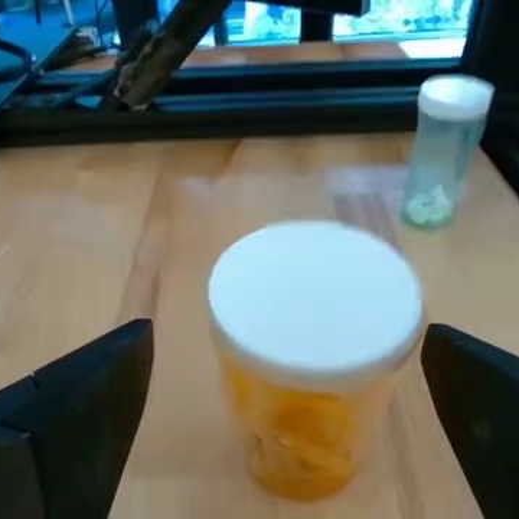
After the wrist spins the camera 360 degrees about its viewing axis, where does the teal bottle seen at (444,149) appear, left or right?

Right.

Pushing the teal bottle seen at (444,149) rightward: does that bring it nearer the image centre?

No.

